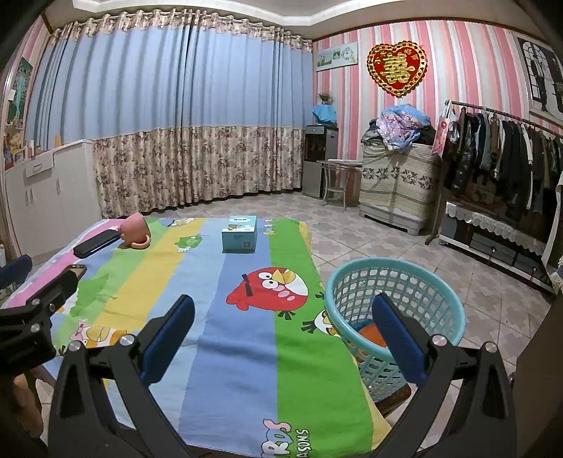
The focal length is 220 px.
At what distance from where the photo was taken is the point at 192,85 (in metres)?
1.93

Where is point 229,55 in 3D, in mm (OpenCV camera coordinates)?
(-665, -2208, 1998)

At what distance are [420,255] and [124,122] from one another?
3.08 m

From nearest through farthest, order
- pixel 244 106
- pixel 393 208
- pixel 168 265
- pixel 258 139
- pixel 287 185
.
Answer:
pixel 168 265 → pixel 393 208 → pixel 244 106 → pixel 258 139 → pixel 287 185

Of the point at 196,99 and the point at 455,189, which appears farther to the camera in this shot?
the point at 196,99

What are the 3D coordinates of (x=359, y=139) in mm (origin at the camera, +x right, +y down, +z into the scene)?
(1015, -1197, 2542)

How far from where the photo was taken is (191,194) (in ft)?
7.99

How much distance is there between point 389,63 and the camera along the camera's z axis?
5.956 ft

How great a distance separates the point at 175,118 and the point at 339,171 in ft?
7.00

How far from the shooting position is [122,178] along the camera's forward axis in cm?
184.2

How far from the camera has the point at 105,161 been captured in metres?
1.62

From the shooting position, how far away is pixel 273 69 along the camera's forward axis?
2.39 m

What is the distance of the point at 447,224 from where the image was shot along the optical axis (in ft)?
5.15

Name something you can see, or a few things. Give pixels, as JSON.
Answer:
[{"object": "teal mesh basket", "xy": [393, 282]}]

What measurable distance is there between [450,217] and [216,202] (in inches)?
103.88

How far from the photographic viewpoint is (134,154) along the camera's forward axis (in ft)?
6.03

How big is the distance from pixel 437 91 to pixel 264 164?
242.8 cm

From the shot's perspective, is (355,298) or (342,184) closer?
(355,298)
